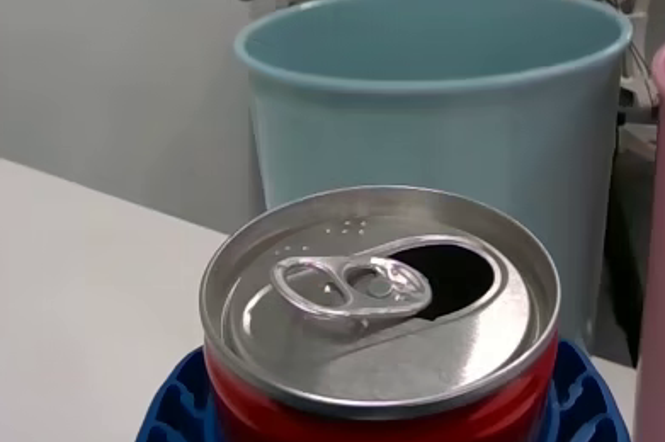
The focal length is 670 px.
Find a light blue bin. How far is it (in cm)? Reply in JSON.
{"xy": [528, 107], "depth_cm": 21.7}
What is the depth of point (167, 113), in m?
1.668
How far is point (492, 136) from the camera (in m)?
0.218
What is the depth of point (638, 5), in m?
2.022
